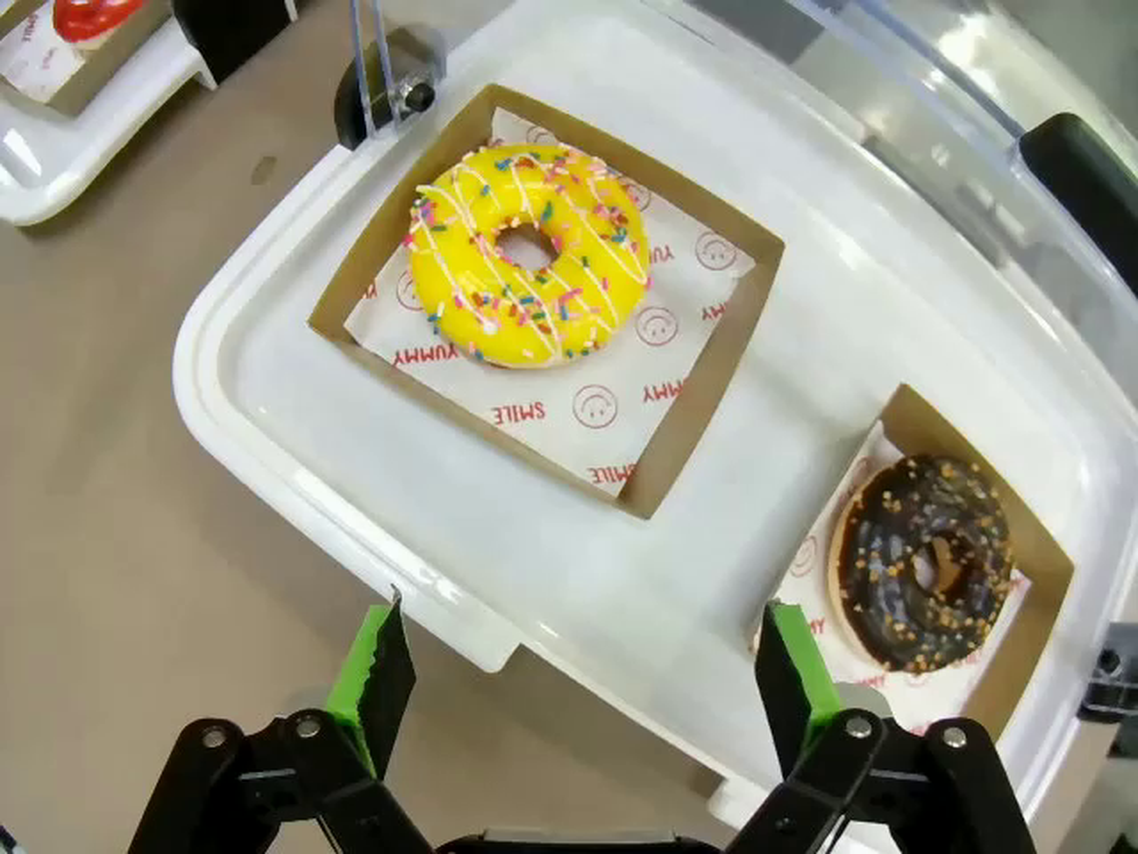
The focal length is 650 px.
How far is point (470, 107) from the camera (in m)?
0.238
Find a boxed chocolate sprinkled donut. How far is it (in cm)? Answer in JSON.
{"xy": [875, 577], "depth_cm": 22.9}
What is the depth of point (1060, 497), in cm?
28.2
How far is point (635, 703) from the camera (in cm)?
23.2
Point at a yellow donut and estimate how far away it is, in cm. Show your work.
Pixel: (516, 315)
Edge pixels: (417, 286), (640, 220)
Apparent size = √((640 - 417)² + (286 - 220)²) = 233 px
Actual size ≈ 8.7 cm
Distance from the camera = focal length × actual size / apparent size = 650 × 8.7 / 233 = 24.3 cm
